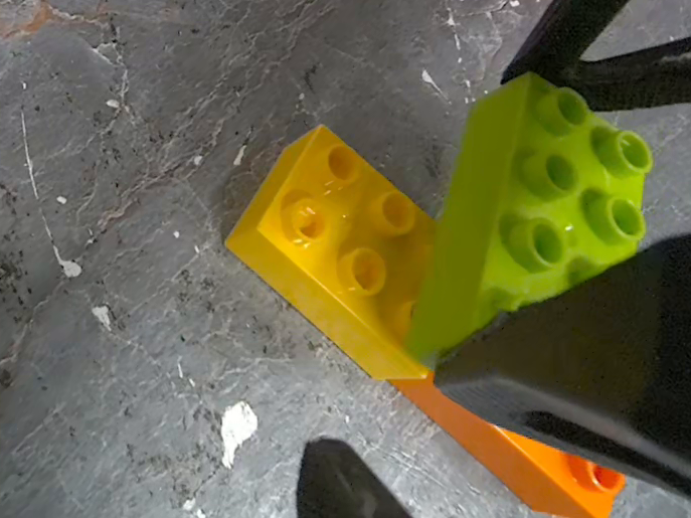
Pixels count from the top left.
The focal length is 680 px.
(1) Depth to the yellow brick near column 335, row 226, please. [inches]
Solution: It's about 6.5 in away.
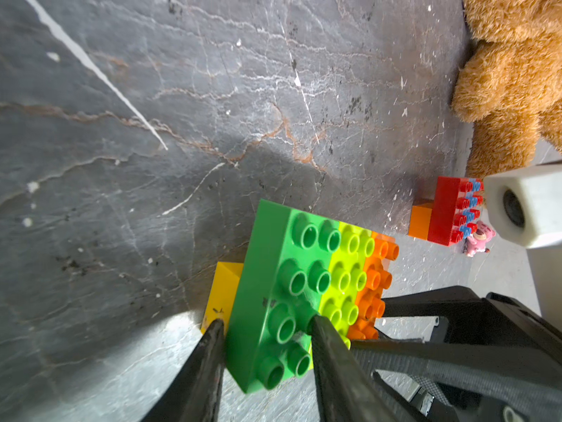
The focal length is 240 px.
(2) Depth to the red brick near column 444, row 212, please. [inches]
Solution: It's about 9.5 in away.
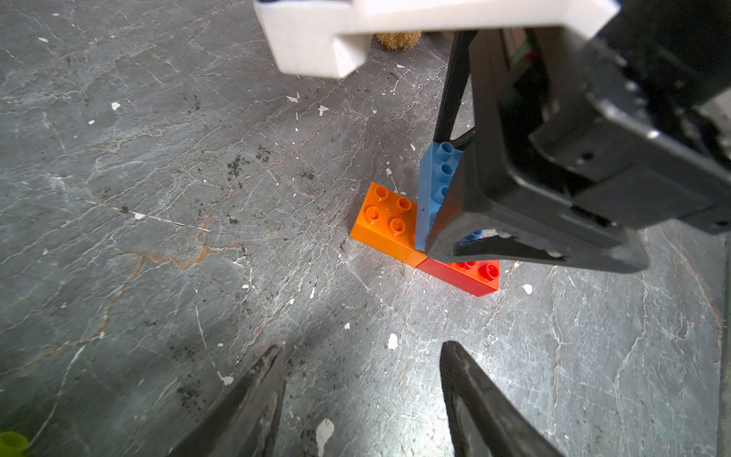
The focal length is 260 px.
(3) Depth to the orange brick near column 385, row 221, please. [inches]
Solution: It's about 6.2 in away.
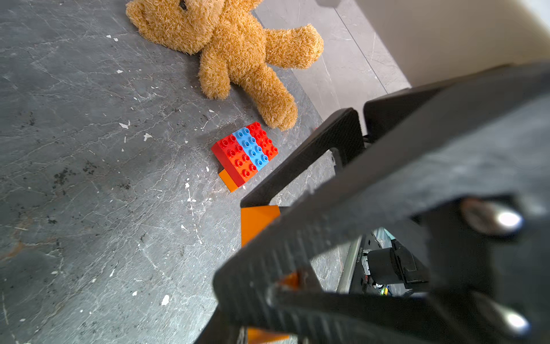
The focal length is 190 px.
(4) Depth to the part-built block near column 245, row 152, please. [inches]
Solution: It's about 11.1 in away.
